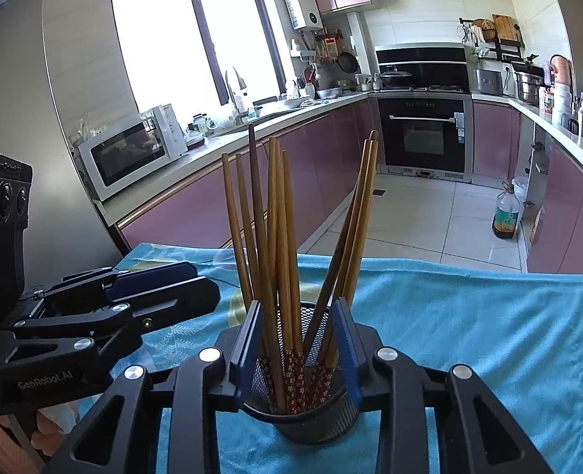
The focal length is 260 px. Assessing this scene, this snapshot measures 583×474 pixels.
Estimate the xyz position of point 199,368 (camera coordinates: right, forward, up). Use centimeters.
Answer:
(-2.9, 6.9, -4.1)

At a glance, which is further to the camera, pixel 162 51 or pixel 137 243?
pixel 162 51

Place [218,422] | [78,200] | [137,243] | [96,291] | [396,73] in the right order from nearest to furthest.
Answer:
[96,291] < [218,422] < [78,200] < [137,243] < [396,73]

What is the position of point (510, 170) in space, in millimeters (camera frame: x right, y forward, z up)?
(1787, 1464, 560)

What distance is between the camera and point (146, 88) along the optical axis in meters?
1.16

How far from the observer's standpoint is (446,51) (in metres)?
1.54

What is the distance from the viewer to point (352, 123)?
71.23 inches

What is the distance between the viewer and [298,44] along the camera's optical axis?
1.85 meters

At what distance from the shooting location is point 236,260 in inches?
6.64

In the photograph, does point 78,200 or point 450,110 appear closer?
point 78,200

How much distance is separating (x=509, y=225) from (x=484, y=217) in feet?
0.97

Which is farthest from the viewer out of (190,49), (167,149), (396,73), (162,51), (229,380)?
(396,73)

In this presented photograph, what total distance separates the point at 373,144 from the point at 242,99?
1.71 metres

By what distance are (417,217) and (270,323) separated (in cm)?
171.5

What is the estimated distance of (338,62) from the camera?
218.4 cm

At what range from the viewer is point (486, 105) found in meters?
1.33

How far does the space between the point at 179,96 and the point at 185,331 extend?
1605 mm

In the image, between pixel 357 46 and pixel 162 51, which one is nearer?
pixel 162 51

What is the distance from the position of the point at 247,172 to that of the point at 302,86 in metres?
1.44

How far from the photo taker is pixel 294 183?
135.8 centimetres

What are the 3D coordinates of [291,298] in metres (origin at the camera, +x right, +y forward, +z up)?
(0.000, 0.173, -0.042)

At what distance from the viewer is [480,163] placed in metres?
1.64

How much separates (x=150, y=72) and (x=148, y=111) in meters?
0.70
